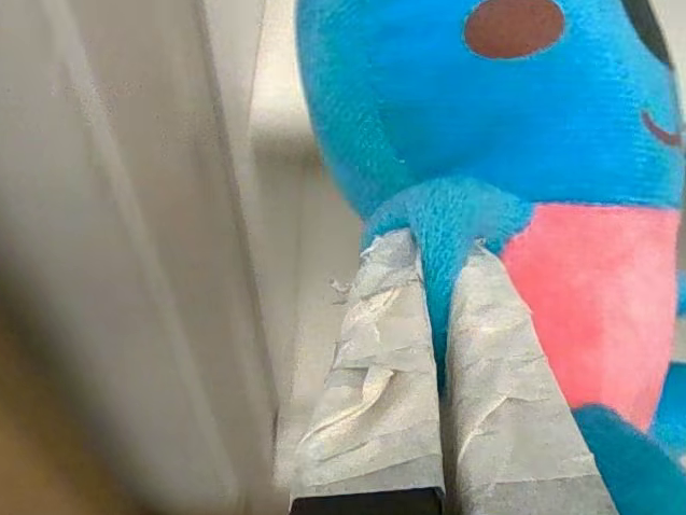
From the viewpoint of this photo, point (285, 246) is 0.734 m away.
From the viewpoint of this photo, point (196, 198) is 0.552 m away.
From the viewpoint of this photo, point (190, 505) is 0.789 m away.
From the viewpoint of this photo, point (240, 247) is 0.659 m away.
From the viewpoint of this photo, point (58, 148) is 0.424 m away.
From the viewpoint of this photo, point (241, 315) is 0.666 m away.
